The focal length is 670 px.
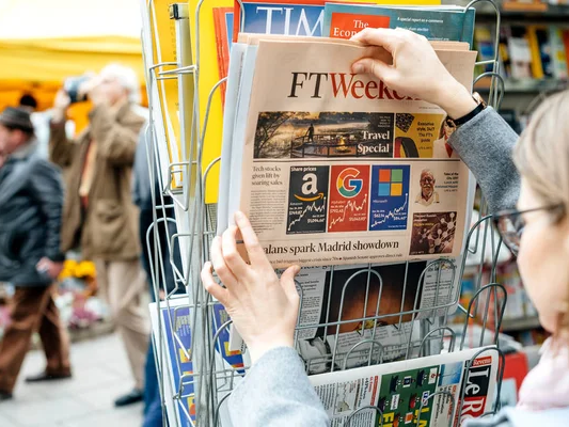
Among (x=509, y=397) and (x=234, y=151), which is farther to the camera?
(x=509, y=397)

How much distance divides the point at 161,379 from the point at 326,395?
1.14 ft

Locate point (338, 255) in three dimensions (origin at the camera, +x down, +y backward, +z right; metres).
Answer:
(0.06, -1.00, 0.08)

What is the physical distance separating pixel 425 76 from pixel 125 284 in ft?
9.46

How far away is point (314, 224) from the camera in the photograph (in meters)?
0.98

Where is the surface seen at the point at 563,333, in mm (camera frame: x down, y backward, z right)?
(134, -744, 310)

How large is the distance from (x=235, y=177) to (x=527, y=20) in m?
2.66

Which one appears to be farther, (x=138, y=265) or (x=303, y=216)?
(x=138, y=265)

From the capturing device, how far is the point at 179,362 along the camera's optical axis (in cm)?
107

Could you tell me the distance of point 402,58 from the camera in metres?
0.94

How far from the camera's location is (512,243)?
2.87 feet

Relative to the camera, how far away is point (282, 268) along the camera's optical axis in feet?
3.25

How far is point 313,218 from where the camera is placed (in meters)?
0.97

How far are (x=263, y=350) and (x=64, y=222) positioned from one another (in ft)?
11.0

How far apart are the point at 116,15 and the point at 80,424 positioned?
8.60ft

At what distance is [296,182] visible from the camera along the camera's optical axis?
3.11 ft

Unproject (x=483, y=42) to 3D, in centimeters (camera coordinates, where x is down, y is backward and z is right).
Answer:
(-72, -280, 83)

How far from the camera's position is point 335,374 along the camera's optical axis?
101 cm

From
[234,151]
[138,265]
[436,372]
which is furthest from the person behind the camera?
[138,265]

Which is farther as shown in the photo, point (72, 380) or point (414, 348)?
point (72, 380)

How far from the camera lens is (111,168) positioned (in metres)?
3.59

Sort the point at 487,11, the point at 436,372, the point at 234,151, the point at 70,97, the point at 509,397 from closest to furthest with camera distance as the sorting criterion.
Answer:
the point at 234,151, the point at 436,372, the point at 509,397, the point at 487,11, the point at 70,97

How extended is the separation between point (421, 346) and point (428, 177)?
31 cm
